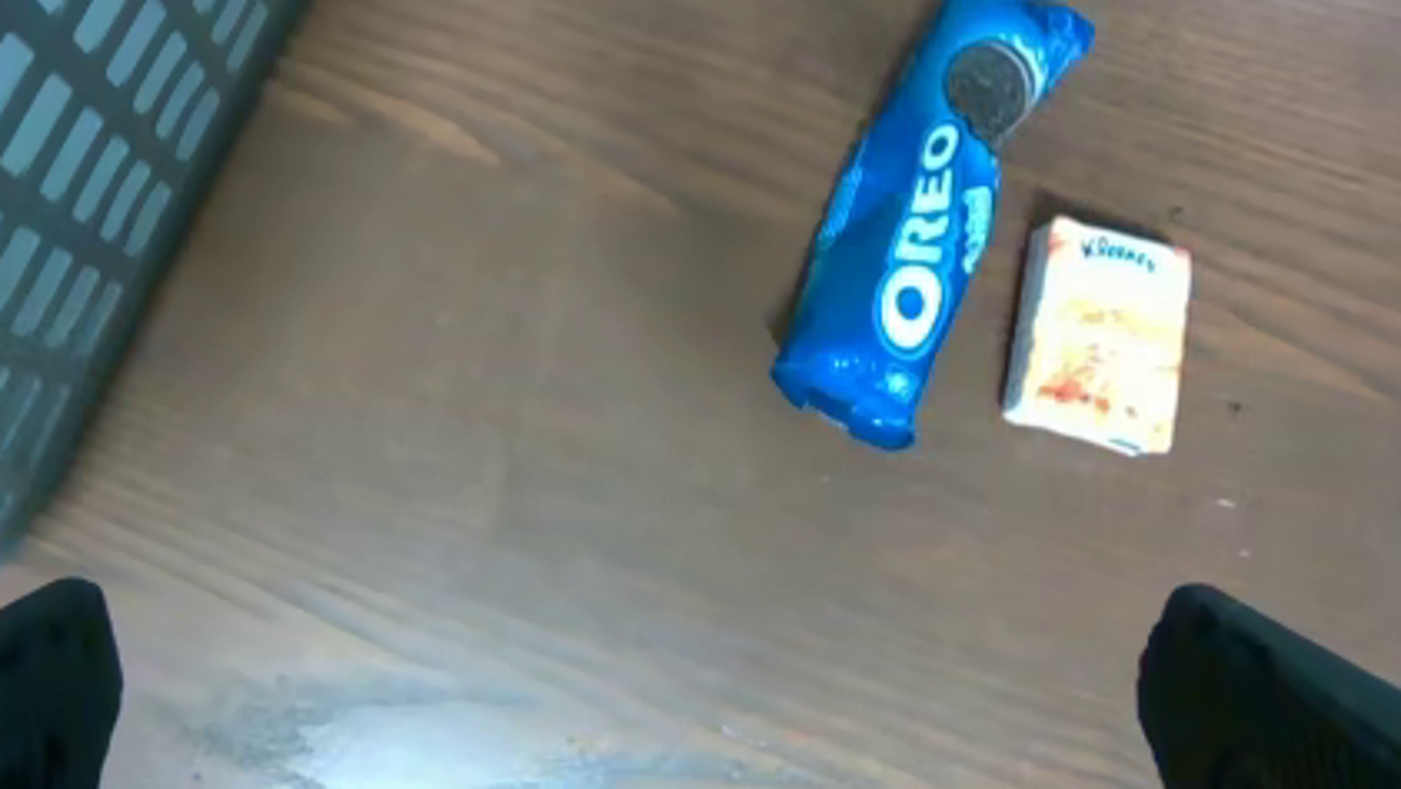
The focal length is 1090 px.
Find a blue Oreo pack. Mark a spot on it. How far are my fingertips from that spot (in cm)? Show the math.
Where the fingertips would meet: pixel (613, 645), depth ≈ 9.5 cm
Blue Oreo pack: pixel (906, 224), depth ≈ 38.6 cm
Forward = object depth - fingertip depth = 38.6 - 9.5 = 29.1 cm
Right of the fingertips ≈ 10.2 cm
Down from the fingertips ≈ -4.7 cm
Total distance = sqrt(forward^2 + right^2 + down^2) = sqrt(29.1^2 + 10.2^2 + (-4.7)^2) = 31.2 cm
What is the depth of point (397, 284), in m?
0.411
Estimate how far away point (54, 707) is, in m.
0.090
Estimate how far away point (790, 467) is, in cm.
39.3
